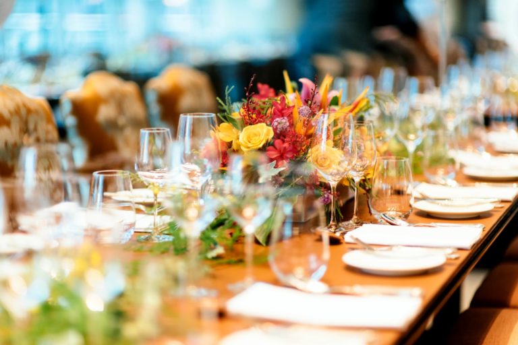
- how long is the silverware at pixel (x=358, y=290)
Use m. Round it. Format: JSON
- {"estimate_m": 0.2}
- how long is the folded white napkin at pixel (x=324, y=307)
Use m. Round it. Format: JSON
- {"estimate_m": 0.3}
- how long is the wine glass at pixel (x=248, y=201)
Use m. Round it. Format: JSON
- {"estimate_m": 0.2}
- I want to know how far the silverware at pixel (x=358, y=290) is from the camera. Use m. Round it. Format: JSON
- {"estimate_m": 1.8}
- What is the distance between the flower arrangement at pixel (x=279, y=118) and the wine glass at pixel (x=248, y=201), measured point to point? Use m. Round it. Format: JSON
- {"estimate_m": 0.4}
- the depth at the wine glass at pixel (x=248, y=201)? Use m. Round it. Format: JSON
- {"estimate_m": 1.9}
